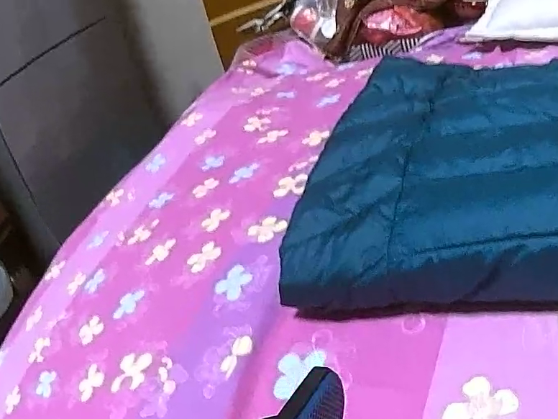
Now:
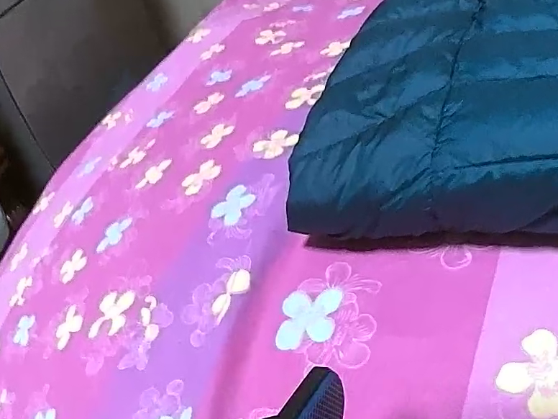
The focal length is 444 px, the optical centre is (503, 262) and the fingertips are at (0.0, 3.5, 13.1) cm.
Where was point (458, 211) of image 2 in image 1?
[410, 287]
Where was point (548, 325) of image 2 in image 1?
[483, 373]
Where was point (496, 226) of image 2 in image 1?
[441, 298]
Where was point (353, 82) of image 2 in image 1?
[327, 183]
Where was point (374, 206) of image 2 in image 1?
[347, 285]
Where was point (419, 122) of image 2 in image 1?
[378, 218]
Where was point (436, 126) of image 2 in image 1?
[390, 221]
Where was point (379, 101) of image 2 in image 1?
[348, 199]
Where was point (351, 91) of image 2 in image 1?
[326, 191]
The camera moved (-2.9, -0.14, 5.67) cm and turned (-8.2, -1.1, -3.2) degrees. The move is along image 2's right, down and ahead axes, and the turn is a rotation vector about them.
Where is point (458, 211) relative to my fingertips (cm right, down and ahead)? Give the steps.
Match in image 1: (410, 287)
Lens distortion: small
Without the rotation = (410, 287) rotated by (8.2, 1.1, 3.2) degrees = (419, 218)
Disparity in x = 419 − 458 = -39 px
Pixels from centre = 419 − 503 = -84 px
Depth = (focal length × move right − pixels from centre × move ahead) ÷ disparity = (444 × (-2.9) − (-84) × 5.67) ÷ (-39) = (-1287.6 − (-476.28)) ÷ (-39) = -811.32 ÷ (-39) = 20.8 cm
Right of the camera = (x − centre x) × depth ÷ focal length = (458 − 503) × 20.8 ÷ 444 = -2.1 cm
Down from the camera = (y − centre y) × depth ÷ focal length = (211 − 262) × 20.8 ÷ 444 = -2.4 cm
From the fingertips = (right, down, depth) − fingertips = (-2.1, -2.4, 20.8) − (0.0, 3.5, 13.1) = (-2.1, -5.9, 7.7) cm
Between the fingers? no
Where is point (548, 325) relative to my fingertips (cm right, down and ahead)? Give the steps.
Match in image 1: (483, 373)
Lens distortion: small
Without the rotation = (483, 373) rotated by (8.2, 1.1, 3.2) degrees = (488, 306)
Disparity in x = 488 − 548 = -60 px
Pixels from centre = 488 − 503 = -15 px
Depth = (focal length × move right − pixels from centre × move ahead) ÷ disparity = (444 × (-2.9) − (-15) × 5.67) ÷ (-60) = (-1287.6 − (-85.05)) ÷ (-60) = -1202.55 ÷ (-60) = 20.0 cm
Right of the camera = (x − centre x) × depth ÷ focal length = (548 − 503) × 20.0 ÷ 444 = 2.0 cm
Down from the camera = (y − centre y) × depth ÷ focal length = (325 − 262) × 20.0 ÷ 444 = 2.8 cm
From the fingertips = (right, down, depth) − fingertips = (2.0, 2.8, 20.0) − (0.0, 3.5, 13.1) = (2.0, -0.7, 6.9) cm
Between the fingers? no
